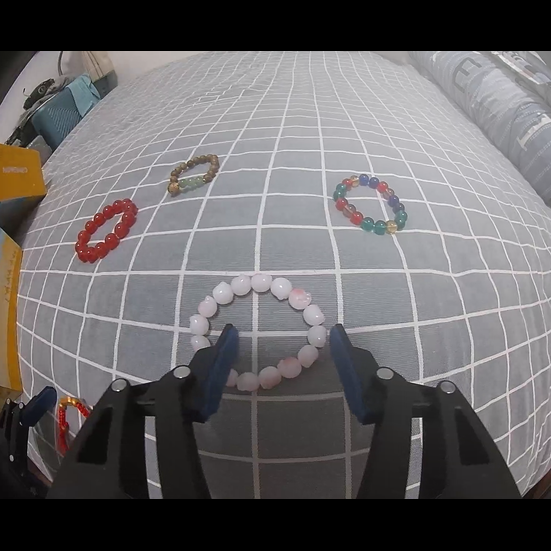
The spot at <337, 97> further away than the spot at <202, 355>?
yes
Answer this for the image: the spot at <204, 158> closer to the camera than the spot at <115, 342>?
no
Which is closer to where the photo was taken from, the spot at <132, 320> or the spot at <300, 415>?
the spot at <300, 415>
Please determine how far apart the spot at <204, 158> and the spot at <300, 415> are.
0.240 metres
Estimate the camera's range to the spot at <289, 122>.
0.251 metres
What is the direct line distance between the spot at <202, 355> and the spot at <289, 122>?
0.294 metres
